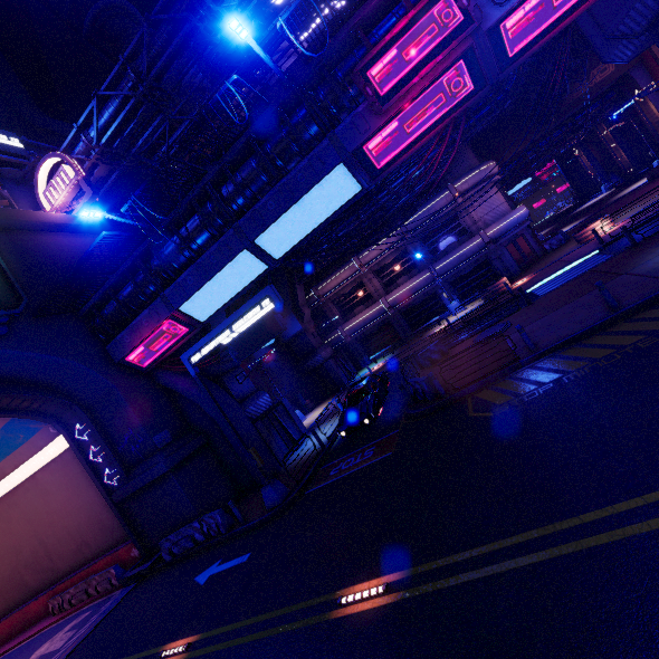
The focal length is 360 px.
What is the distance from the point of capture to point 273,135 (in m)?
13.5

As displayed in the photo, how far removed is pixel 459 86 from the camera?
11.6 meters

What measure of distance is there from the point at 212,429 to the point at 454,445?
1344cm

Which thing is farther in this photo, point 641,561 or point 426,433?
point 426,433

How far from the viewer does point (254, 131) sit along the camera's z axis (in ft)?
43.3

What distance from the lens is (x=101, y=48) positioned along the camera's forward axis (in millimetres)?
37554

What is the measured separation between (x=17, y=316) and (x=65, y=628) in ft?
50.4

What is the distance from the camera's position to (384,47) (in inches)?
434

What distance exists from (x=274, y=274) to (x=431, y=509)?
26594 millimetres

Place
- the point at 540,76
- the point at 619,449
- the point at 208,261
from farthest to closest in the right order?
the point at 540,76, the point at 208,261, the point at 619,449

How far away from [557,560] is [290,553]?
755cm

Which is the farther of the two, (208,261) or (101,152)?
(101,152)

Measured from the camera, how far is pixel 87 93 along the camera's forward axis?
37.8 m

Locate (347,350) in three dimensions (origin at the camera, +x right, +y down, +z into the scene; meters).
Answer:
(1.85, 2.11, 36.34)

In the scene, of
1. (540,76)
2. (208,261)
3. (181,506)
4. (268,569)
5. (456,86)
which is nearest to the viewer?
(268,569)

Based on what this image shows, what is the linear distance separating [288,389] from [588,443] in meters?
25.7

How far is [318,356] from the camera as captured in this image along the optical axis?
32.3 metres

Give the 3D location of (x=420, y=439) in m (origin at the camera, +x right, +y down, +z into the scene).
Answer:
(3.12, 3.78, 12.26)

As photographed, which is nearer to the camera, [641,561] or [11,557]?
[641,561]

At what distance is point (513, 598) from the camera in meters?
5.22

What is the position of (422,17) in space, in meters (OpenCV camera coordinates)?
(2.74, -9.18, 10.59)

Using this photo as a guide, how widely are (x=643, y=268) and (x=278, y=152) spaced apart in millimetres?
14435

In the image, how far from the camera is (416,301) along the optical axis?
33.1 metres
